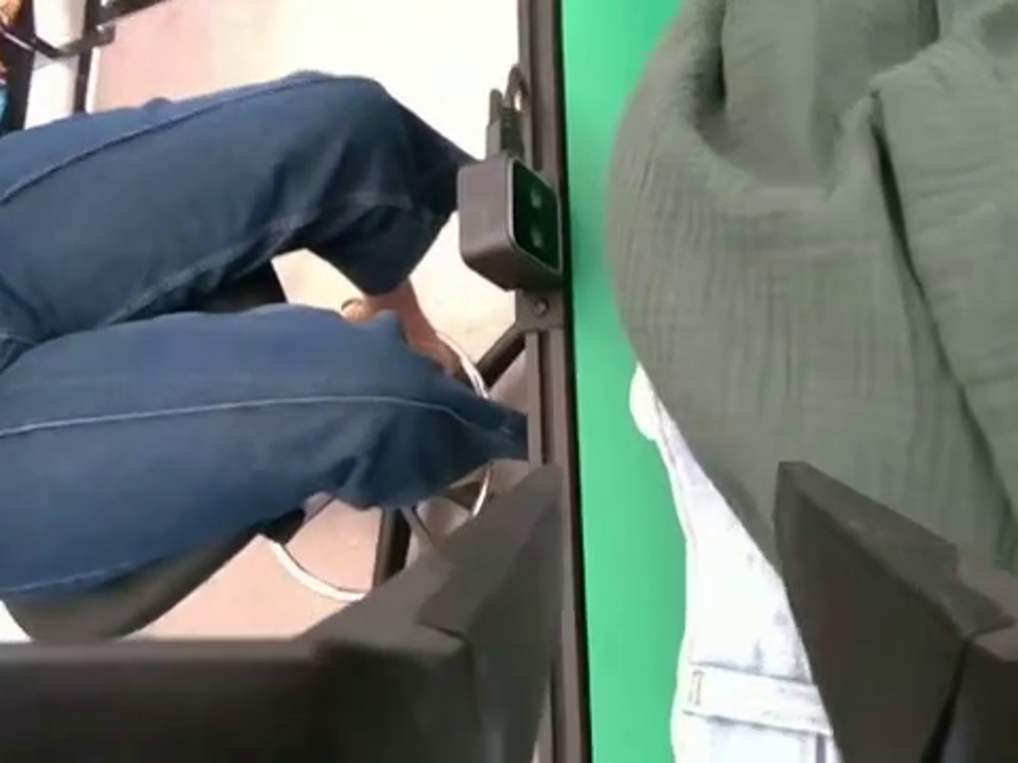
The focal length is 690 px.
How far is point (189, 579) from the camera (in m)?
0.61
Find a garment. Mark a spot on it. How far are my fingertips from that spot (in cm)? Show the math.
Where the fingertips would meet: at (679, 501), depth ≈ 10.9 cm
Garment: at (143, 424), depth ≈ 50.6 cm
Forward = object depth - fingertip depth = 50.6 - 10.9 = 39.7 cm
Right of the fingertips ≈ -35.9 cm
Down from the fingertips ≈ 1.2 cm
Straight-line distance = sqrt(forward^2 + right^2 + down^2) = sqrt(39.7^2 + (-35.9)^2 + 1.2^2) = 53.5 cm
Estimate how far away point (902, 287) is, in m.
0.22
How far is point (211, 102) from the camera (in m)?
0.61
